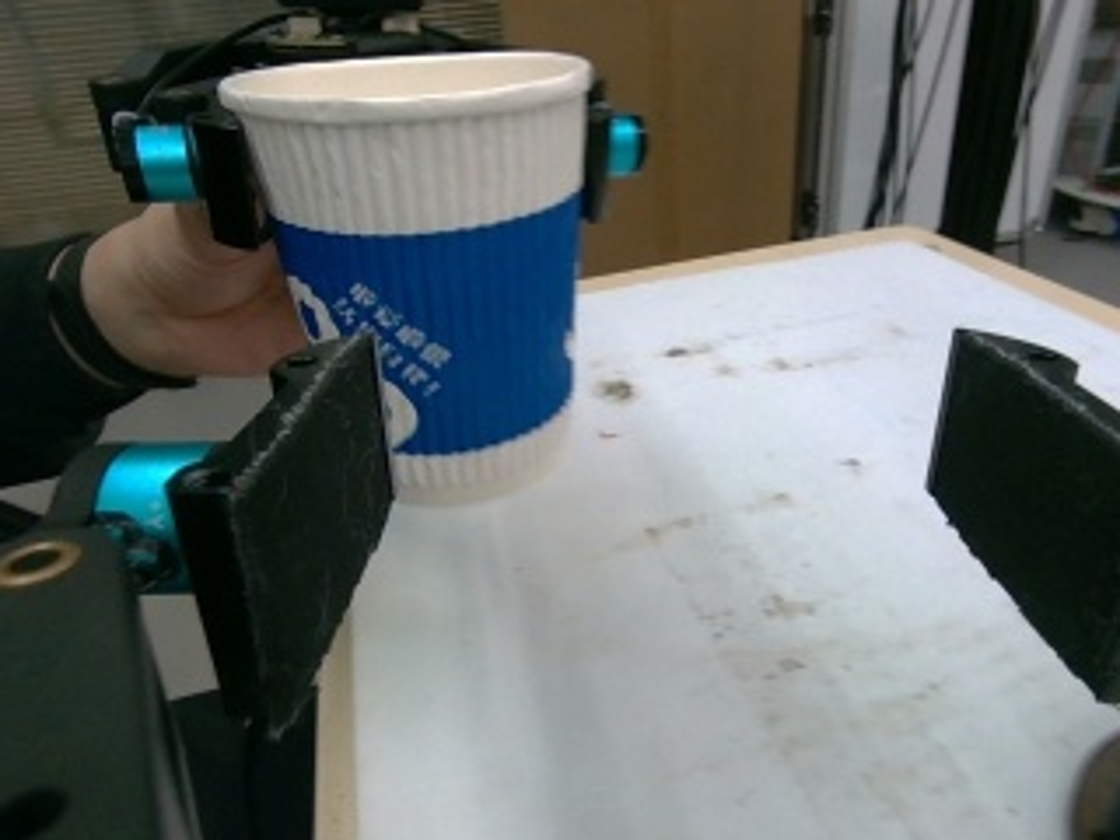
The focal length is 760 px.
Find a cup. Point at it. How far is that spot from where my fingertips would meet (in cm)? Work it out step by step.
Where the fingertips would meet: at (661, 463), depth ≈ 11.2 cm
Cup: at (418, 148), depth ≈ 13.1 cm
Ahead = object depth − fingertip depth = 13.1 − 11.2 = 1.9 cm
Right of the fingertips ≈ -4.1 cm
Down from the fingertips ≈ -5.3 cm
Straight-line distance = √(ahead² + right² + down²) = √(1.9² + (-4.1)² + (-5.3)²) = 7.0 cm
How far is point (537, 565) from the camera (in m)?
0.352
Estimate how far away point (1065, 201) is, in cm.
279.5
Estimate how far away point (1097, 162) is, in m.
2.793
